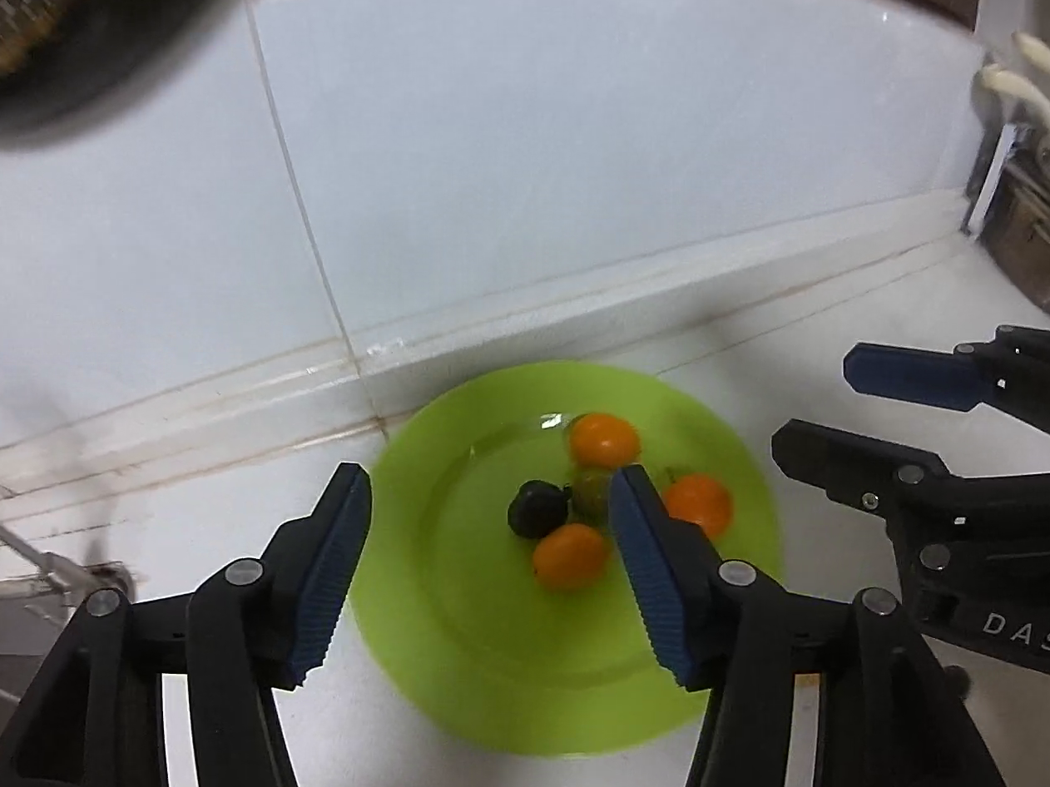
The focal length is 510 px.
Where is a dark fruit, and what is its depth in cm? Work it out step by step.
Position in the image: (539, 506)
Endpoints: (511, 502), (566, 520)
Size in the image = √((566 − 511)² + (520 − 502)²) = 58 px
Physical size ≈ 2.8 cm
Distance from the camera = focal length × physical size / size in the image = 510 × 2.8 / 58 = 24.6 cm
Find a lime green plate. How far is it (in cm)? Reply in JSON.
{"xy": [521, 667], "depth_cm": 19.8}
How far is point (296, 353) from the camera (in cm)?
27.5
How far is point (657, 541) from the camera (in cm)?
8.8
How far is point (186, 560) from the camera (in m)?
0.246
